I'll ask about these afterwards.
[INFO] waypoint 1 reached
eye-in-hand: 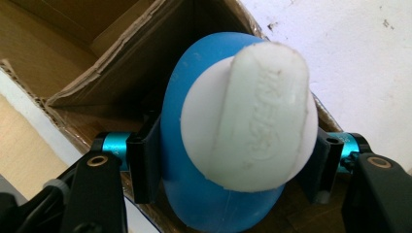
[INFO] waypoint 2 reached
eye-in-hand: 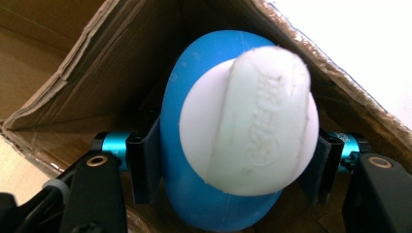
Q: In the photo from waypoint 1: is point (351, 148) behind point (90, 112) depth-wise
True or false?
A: False
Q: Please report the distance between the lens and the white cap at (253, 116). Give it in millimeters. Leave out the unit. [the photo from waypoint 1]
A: 60
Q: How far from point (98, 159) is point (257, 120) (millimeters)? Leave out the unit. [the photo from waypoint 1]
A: 54
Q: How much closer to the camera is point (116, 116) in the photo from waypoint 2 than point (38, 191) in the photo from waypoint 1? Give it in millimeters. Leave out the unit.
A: 102
